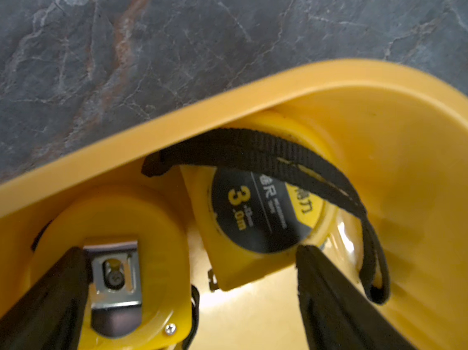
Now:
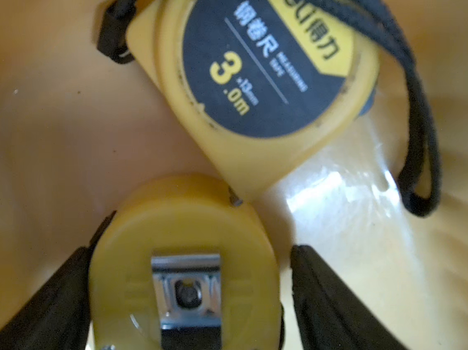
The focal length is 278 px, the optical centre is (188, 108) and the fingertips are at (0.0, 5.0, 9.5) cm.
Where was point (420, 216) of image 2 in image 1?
[378, 303]
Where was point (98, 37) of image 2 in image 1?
[142, 167]
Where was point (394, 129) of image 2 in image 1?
[355, 237]
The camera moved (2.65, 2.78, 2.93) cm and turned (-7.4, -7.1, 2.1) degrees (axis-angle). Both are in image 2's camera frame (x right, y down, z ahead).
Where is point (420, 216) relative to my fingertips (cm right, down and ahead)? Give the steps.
Match in image 1: (378, 303)
Lens distortion: small, but non-square pixels can throw off triangulation
Depth by eye ≈ 9.2 cm
Right of the camera ≈ 7.6 cm
Down from the camera ≈ 3.3 cm
Offset = (right, down, depth) − fingertips = (7.6, 3.3, 9.2) − (0.0, 5.0, 9.5) = (7.6, -1.7, -0.3) cm
Would closing now pinch that exact spot? no
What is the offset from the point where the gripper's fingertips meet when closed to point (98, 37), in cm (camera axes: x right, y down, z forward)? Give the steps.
Match in image 1: (142, 167)
Lens distortion: small, but non-square pixels can throw off triangulation
Depth by eye ≈ 9.1 cm
Right of the camera = (x − centre x) × depth ÷ focal length = (98 − 188) × 9.1 ÷ 278 = -2.9 cm
Down from the camera = (y − centre y) × depth ÷ focal length = (37 − 108) × 9.1 ÷ 278 = -2.3 cm
Offset = (right, down, depth) − fingertips = (-2.9, -2.3, 9.1) − (0.0, 5.0, 9.5) = (-2.9, -7.3, -0.4) cm
Would closing now pinch that exact spot? no
